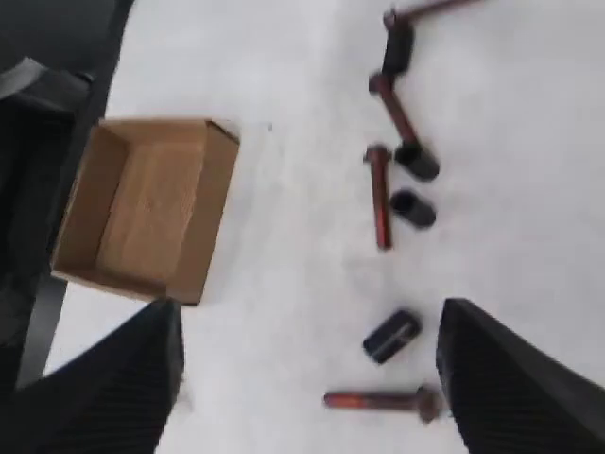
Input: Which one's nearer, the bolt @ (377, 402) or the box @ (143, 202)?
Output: bolt
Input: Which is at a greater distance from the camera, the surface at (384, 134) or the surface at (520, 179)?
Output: surface at (384, 134)
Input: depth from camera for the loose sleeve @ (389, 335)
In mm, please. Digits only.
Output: 272
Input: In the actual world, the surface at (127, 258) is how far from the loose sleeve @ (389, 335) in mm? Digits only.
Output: 266
